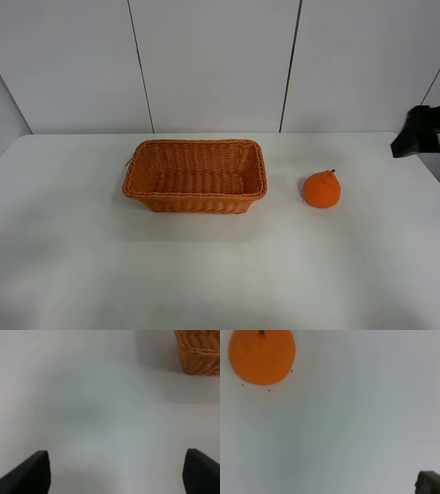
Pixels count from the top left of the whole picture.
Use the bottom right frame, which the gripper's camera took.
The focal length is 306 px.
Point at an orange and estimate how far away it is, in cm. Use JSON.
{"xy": [262, 349], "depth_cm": 33.2}
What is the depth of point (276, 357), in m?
0.346
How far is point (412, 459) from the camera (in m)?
0.377
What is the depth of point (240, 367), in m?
0.357
